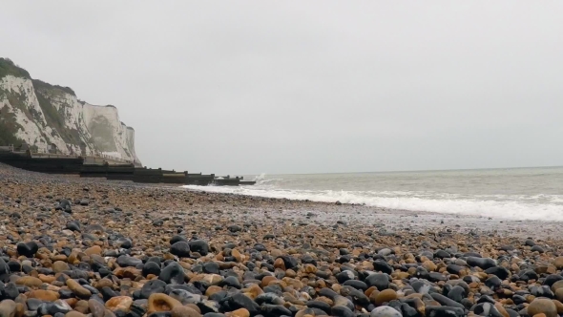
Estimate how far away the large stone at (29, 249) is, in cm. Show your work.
Edges: (16, 248), (38, 248)
Physical size ~ 18.0 cm
Size in the image = 38 - 16 = 22 px
Focal length ~ 420 px
Distance from the camera = focal length * physical size / size in the image = 420 * 18.0 / 22 = 343.6 cm
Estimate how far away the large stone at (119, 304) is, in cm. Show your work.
Edges: (105, 302), (132, 303)
Physical size ~ 16.0 cm
Size in the image = sqrt((132 - 105)**2 + (303 - 302)**2) = 27 px
Distance from the camera = focal length * physical size / size in the image = 420 * 16.0 / 27 = 248.9 cm
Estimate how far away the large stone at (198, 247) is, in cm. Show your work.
Edges: (189, 247), (209, 247)
Physical size ~ 19.8 cm
Size in the image = 209 - 189 = 20 px
Distance from the camera = focal length * physical size / size in the image = 420 * 19.8 / 20 = 415.8 cm
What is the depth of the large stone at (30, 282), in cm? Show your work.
Edges: (16, 279), (42, 283)
Physical size ~ 16.9 cm
Size in the image = sqrt((42 - 16)**2 + (283 - 279)**2) = 26 px
Distance from the camera = focal length * physical size / size in the image = 420 * 16.9 / 26 = 273.0 cm
